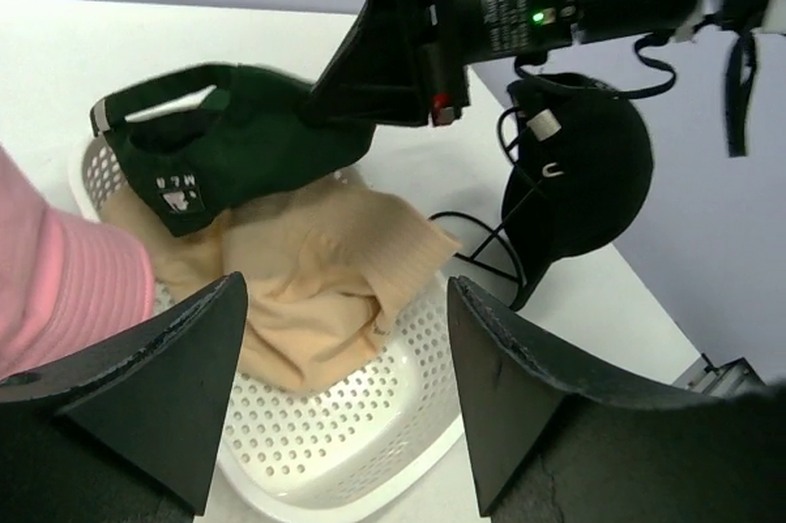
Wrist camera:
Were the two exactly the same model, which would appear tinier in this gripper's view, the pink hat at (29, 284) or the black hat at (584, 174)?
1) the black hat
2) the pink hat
1)

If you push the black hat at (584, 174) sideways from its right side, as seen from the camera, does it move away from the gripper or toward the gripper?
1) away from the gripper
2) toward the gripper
2)

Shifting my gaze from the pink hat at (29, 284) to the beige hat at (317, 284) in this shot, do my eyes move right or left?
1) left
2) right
2)

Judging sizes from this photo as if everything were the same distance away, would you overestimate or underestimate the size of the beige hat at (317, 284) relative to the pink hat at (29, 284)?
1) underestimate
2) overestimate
1)

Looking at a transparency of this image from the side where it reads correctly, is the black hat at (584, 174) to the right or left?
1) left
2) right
2)

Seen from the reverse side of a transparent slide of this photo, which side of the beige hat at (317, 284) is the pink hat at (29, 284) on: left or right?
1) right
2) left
1)

